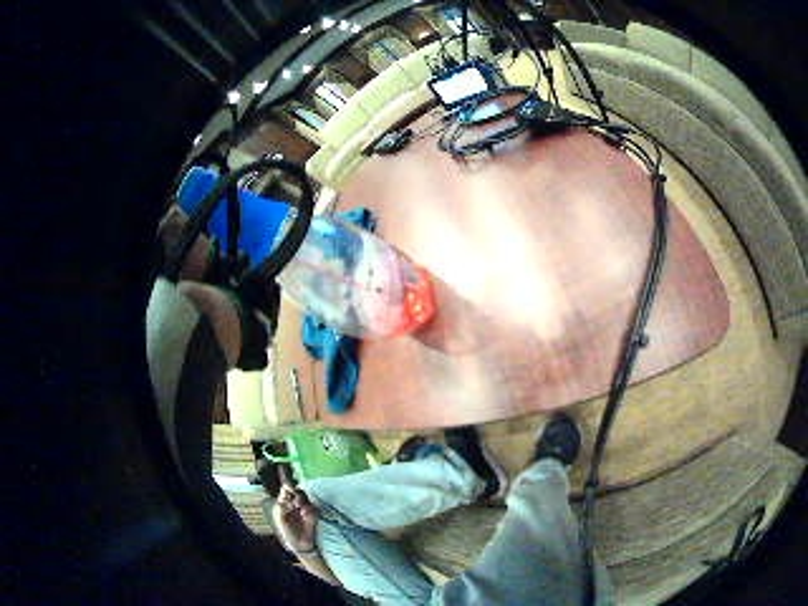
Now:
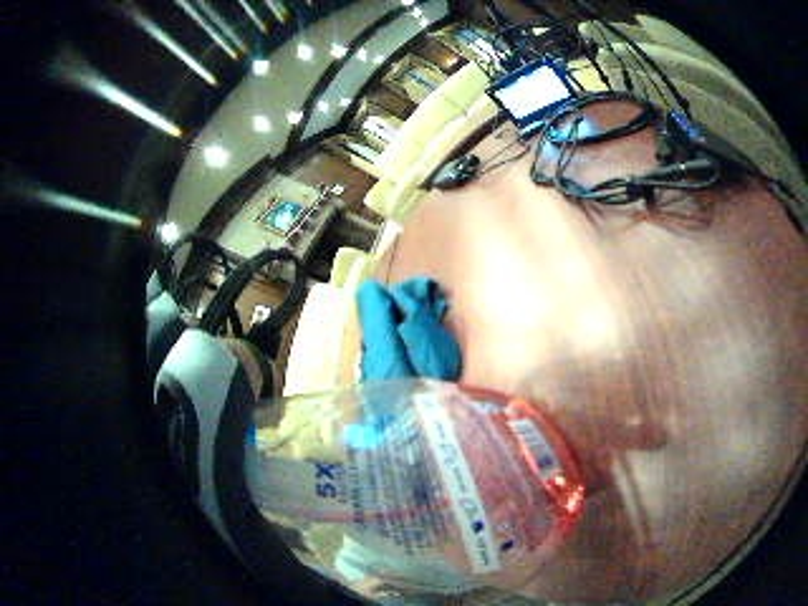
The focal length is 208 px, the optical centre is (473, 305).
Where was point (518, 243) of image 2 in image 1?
[423, 183]
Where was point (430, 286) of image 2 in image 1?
[365, 213]
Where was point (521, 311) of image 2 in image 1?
[417, 216]
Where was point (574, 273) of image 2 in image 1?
[448, 192]
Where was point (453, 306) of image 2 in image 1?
[378, 225]
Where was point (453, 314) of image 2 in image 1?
[378, 230]
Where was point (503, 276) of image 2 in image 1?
[411, 202]
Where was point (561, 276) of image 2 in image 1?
[441, 195]
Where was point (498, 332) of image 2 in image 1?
[404, 229]
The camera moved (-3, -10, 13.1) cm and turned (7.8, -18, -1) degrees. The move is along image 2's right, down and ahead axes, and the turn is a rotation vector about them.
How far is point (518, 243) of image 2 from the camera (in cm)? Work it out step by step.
Match in image 1: (423, 183)
Lens distortion: too large to triangulate
Estimated depth ≈ 22.5 cm
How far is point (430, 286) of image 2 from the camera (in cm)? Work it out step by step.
Match in image 1: (365, 213)
Lens distortion: too large to triangulate
Estimated depth ≈ 29.4 cm
